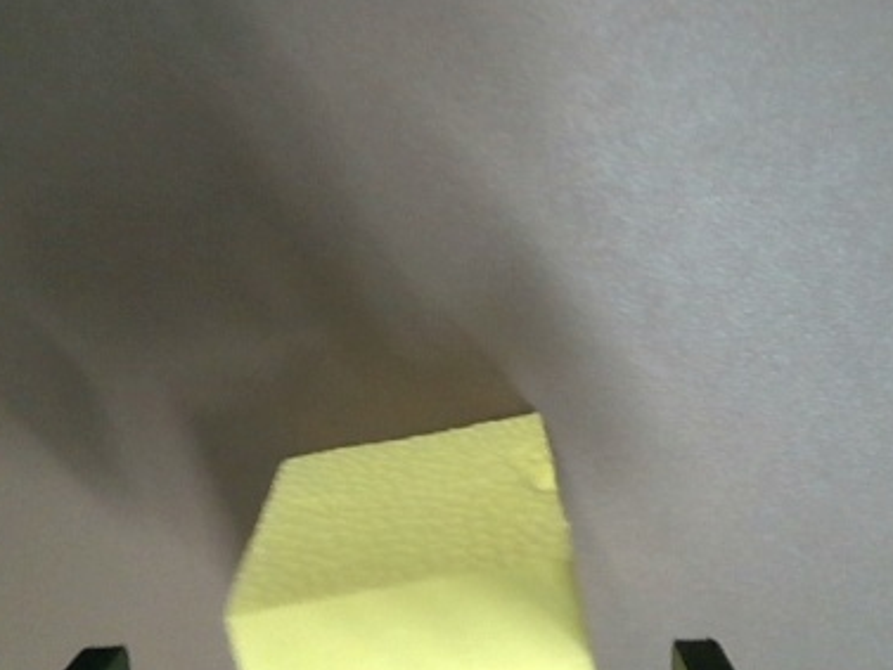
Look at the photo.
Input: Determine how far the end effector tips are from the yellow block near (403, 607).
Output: Something like 2 cm.
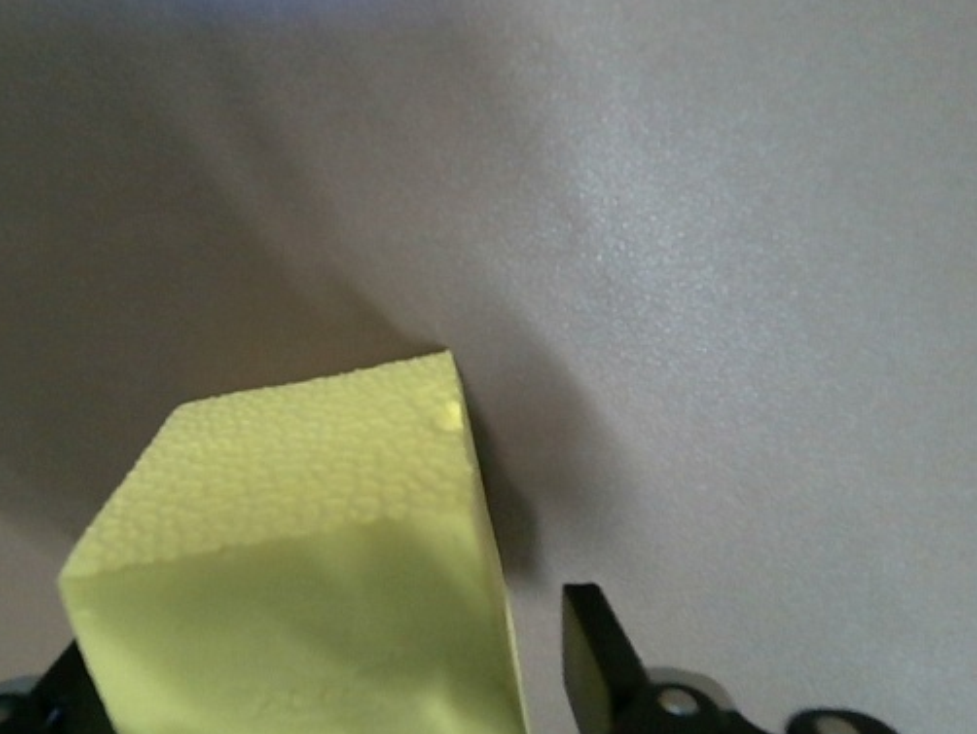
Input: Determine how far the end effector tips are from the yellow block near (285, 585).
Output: Something like 7 cm.
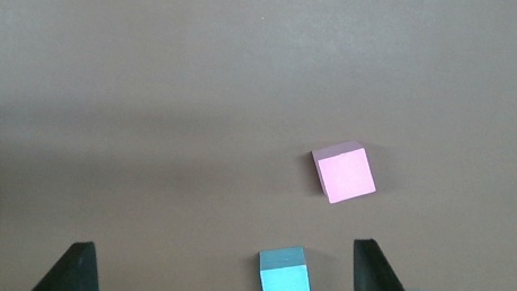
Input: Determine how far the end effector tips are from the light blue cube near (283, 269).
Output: Something like 45 cm.
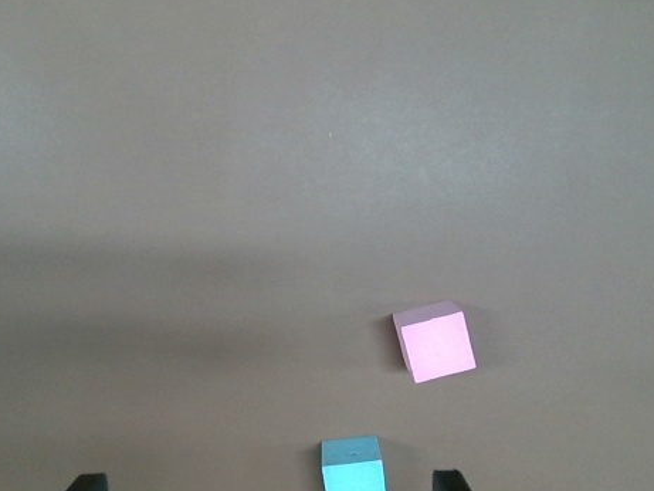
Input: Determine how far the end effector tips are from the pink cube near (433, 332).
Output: Something like 39 cm.
